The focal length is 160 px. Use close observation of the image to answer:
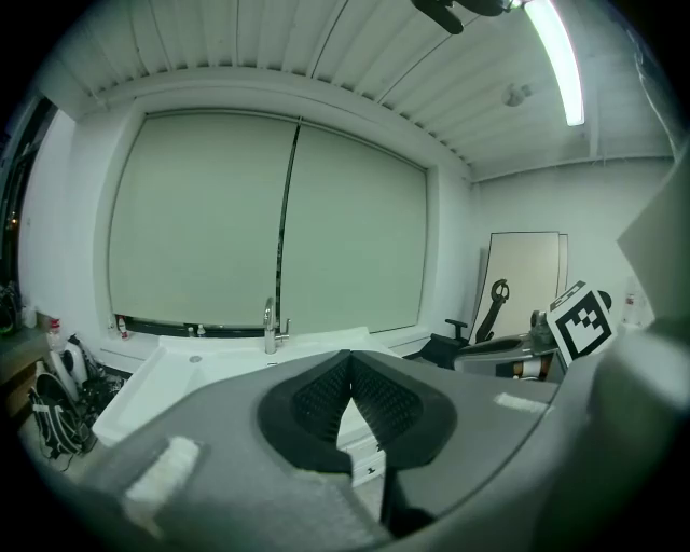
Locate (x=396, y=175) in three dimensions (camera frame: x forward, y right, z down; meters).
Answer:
(1.670, 0.575, -1.121)

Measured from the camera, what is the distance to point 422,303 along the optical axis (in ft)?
6.349

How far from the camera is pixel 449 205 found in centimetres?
182.5

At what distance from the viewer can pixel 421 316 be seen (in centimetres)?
193.2

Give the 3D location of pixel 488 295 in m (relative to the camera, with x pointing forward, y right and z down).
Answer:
(1.565, 1.705, 0.287)

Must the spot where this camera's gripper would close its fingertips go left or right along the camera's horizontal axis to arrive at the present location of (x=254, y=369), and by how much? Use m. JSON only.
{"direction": "left", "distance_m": 0.335}

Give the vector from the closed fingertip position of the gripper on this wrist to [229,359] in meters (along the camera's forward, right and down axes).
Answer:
(0.378, -0.449, 0.276)

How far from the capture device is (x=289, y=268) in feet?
4.255

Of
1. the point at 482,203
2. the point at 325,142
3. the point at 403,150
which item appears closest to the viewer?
the point at 325,142

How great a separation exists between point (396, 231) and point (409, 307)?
3.052 ft

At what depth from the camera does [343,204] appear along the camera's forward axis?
1.442 meters

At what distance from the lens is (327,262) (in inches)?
55.96

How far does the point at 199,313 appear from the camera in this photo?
1009 millimetres

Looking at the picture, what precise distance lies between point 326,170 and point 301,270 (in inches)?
36.92

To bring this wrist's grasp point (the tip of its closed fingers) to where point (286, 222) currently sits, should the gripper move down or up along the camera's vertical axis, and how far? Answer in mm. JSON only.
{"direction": "up", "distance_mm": 460}

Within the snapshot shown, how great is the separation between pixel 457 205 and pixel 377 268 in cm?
154.5

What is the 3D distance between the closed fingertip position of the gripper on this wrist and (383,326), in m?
1.771

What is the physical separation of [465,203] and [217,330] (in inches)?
131.39

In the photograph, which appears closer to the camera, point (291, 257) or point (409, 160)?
point (291, 257)

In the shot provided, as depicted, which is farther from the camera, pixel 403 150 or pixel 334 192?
pixel 403 150

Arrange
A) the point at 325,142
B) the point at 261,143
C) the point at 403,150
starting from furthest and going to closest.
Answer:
the point at 403,150 > the point at 325,142 > the point at 261,143

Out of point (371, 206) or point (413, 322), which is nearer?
point (371, 206)

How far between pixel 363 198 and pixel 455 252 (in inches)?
55.80

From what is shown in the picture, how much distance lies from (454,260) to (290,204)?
6.724 ft

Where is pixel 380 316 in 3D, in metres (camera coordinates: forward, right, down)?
(1.710, 0.366, 0.484)

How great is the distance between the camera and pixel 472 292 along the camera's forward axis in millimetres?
2197

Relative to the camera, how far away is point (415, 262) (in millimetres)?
1863
